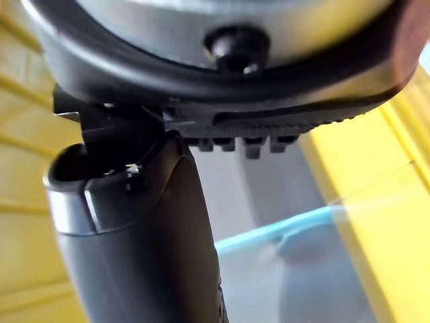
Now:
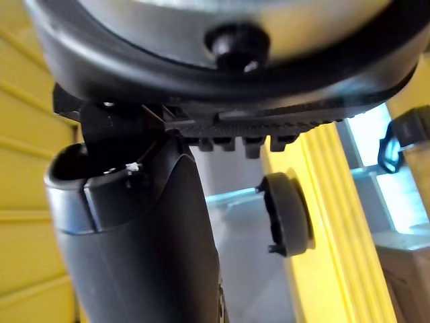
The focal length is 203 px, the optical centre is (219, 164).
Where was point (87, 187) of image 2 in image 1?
on the gripper
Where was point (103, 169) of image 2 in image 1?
on the gripper
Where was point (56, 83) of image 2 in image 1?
on the gripper
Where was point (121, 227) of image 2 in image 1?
on the gripper
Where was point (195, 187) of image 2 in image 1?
on the gripper
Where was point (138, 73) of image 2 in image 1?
moved
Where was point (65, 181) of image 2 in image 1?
on the gripper
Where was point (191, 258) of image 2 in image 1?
on the gripper
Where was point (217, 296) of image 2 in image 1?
on the gripper
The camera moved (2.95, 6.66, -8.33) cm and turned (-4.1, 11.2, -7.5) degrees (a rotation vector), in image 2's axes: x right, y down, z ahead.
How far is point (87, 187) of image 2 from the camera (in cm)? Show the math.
In image 1: it moves with the camera, so can't triangulate
Depth by eye: about 5.2 cm
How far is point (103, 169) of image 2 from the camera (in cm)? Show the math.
In image 1: it moves with the camera, so can't triangulate
Depth by eye: about 6.1 cm
